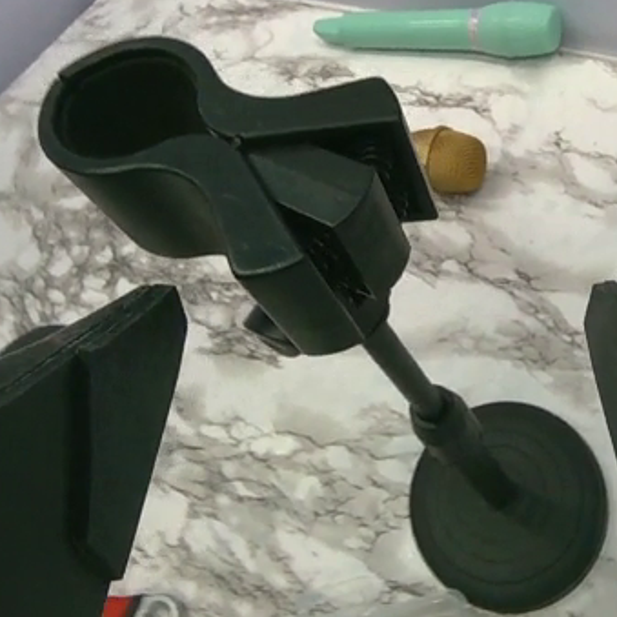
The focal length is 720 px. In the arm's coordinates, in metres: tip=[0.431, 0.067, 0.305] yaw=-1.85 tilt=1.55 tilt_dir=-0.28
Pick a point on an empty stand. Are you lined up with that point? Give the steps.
Empty stand: pixel (264, 184)
Going straight down, the gripper lands at: (552, 576)
Error right in the picture ≈ -0.019 m
Error up in the picture ≈ 0.018 m
Picture right, in the arm's axes = (cos(yaw), sin(yaw)) = (cos(-1.85), sin(-1.85)) = (-0.276, -0.961)
Picture up, in the arm's axes = (-sin(yaw), cos(yaw)) = (0.961, -0.276)
Move = error right × picture right + error up × picture up = -0.019 × (-0.276, -0.961) + 0.018 × (0.961, -0.276) = (0.023, 0.013) m
Target = tip + move = (0.431, 0.067) + (0.023, 0.013) = (0.454, 0.080) m
Distance to move = √(0.023² + 0.013²) = 0.026 m
Lined up (within 0.02 m)? 0.026 ≥ 0.02, so no
